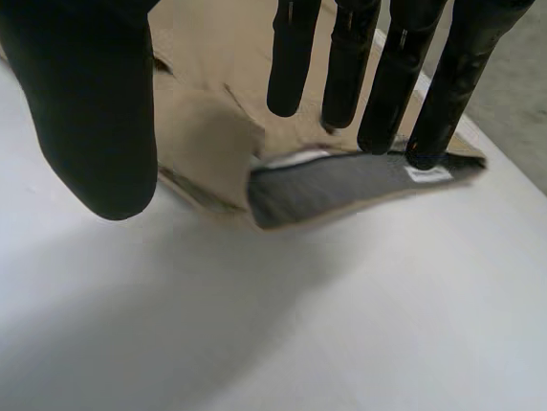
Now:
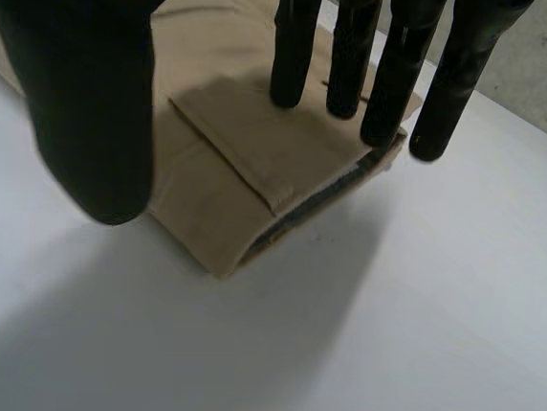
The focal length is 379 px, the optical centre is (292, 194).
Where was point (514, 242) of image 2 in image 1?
out of view
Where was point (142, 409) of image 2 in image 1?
out of view
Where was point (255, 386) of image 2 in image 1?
out of view
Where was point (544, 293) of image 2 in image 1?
out of view
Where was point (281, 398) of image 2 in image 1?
out of view
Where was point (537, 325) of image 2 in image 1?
out of view
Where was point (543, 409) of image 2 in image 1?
out of view
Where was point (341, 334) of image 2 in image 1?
out of view
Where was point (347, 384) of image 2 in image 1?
out of view
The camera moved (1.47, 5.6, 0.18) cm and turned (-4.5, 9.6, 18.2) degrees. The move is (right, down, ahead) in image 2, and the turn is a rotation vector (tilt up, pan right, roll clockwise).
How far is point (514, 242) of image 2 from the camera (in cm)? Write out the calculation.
Same point in image 1: out of view, so can't triangulate
Depth by eye ≈ 35.5 cm
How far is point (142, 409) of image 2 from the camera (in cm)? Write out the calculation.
Same point in image 1: out of view, so can't triangulate
Depth by eye ≈ 18.0 cm
